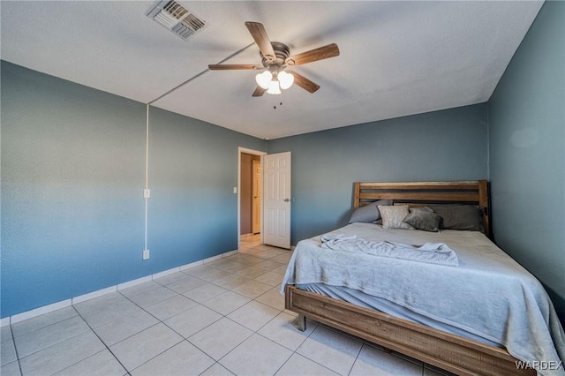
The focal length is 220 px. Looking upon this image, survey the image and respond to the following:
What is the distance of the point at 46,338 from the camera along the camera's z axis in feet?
6.17

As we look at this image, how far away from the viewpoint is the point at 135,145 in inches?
117

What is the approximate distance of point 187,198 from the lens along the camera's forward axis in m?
3.58

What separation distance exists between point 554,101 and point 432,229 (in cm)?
172

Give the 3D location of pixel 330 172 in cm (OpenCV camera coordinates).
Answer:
(93, -30, 421)

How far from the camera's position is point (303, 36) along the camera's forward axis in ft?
5.58

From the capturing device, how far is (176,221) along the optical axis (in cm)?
341

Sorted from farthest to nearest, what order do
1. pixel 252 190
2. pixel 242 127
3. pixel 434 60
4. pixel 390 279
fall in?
pixel 252 190 → pixel 242 127 → pixel 434 60 → pixel 390 279

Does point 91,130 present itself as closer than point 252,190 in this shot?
Yes

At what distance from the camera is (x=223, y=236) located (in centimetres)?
416

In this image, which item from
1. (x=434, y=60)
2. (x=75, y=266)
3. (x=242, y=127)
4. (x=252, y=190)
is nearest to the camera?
(x=434, y=60)

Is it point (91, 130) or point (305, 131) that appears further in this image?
point (305, 131)

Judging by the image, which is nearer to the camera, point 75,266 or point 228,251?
point 75,266

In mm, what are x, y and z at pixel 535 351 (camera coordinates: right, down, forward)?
(1315, 851, 1135)

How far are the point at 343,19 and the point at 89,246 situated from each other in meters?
3.44

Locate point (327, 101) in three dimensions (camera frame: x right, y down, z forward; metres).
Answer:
(0.62, -1.16, 2.95)

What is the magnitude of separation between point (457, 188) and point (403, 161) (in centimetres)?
81

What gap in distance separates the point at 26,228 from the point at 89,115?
1349mm

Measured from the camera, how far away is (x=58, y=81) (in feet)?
7.75

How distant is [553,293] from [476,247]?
558 mm

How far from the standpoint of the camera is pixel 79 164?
250 centimetres

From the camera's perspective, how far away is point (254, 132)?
179 inches

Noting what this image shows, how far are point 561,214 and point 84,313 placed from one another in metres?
3.97
